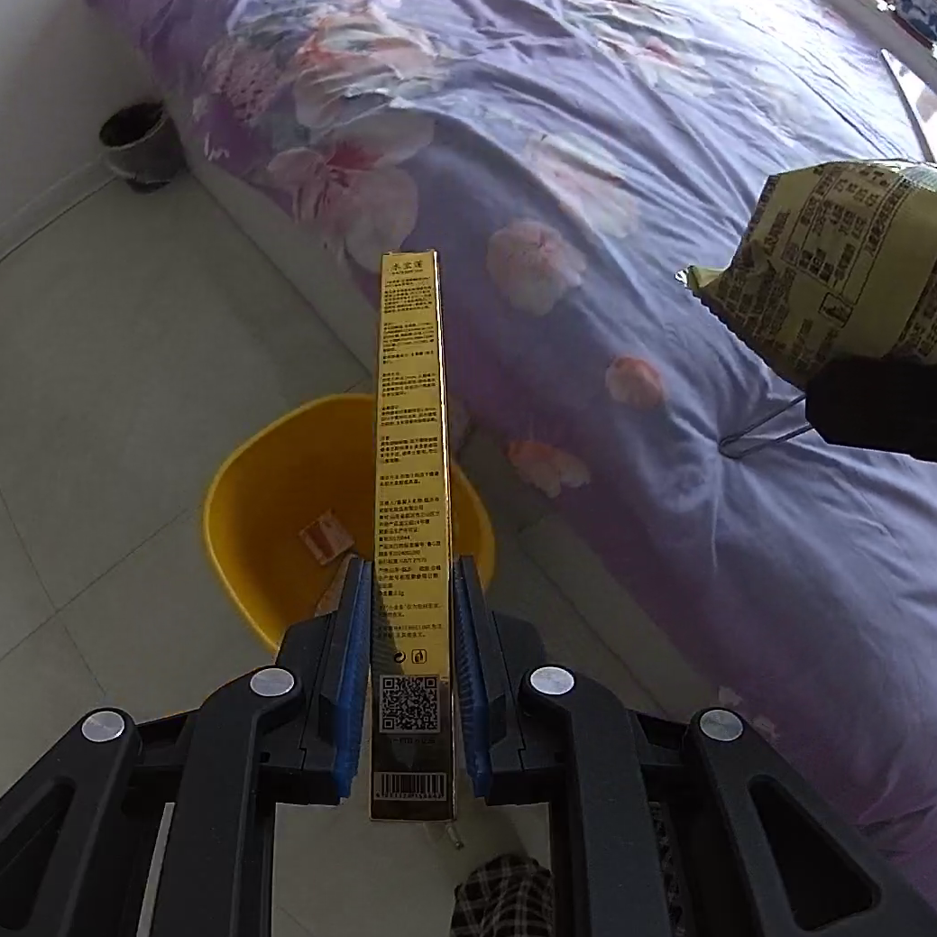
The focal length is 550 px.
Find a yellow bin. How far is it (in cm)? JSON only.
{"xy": [272, 558], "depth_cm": 61.4}
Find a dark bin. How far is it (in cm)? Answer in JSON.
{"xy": [137, 139], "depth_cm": 94.8}
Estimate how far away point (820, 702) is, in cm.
32.5
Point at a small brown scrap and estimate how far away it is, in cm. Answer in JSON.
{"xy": [324, 537], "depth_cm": 64.6}
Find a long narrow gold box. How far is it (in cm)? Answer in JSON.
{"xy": [409, 432], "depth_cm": 13.6}
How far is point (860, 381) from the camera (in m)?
0.081
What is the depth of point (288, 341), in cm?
91.9
